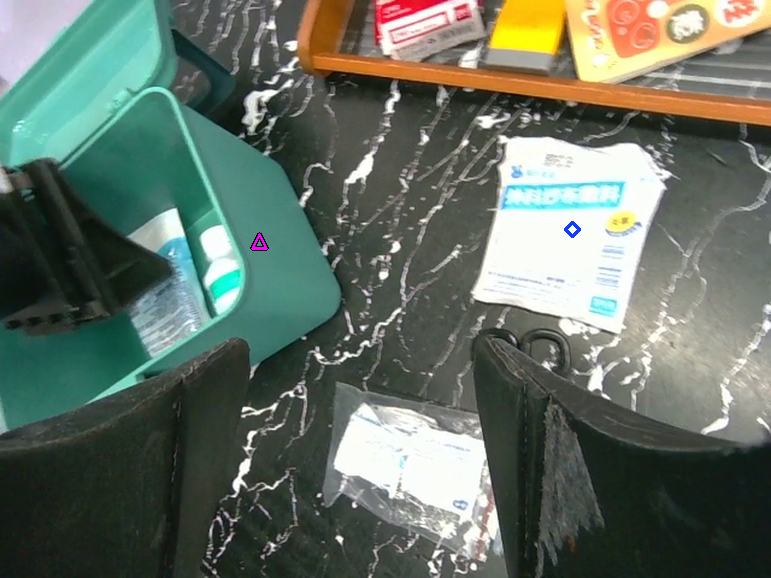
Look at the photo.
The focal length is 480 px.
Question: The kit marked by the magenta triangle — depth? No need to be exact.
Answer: 277 mm.

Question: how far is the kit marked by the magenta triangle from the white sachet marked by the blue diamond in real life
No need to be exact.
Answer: 188 mm.

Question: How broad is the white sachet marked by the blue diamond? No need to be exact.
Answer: 88 mm.

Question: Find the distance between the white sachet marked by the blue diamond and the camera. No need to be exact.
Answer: 288 mm.

